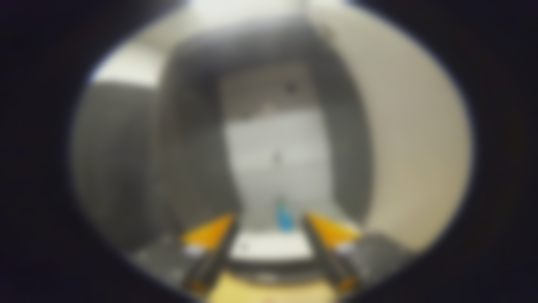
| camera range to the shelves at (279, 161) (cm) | 45.0 |
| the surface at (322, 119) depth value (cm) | 42.5 |
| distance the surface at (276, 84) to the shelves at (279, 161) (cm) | 31.8 |
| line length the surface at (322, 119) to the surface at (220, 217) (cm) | 46.2 |
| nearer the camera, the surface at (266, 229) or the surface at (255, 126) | surface at (266, 229) |
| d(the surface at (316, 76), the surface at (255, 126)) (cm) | 28.6 |
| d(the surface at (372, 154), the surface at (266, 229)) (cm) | 32.1 |
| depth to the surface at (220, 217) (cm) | 31.7 |
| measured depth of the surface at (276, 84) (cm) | 43.3 |
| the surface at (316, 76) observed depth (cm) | 36.6 |
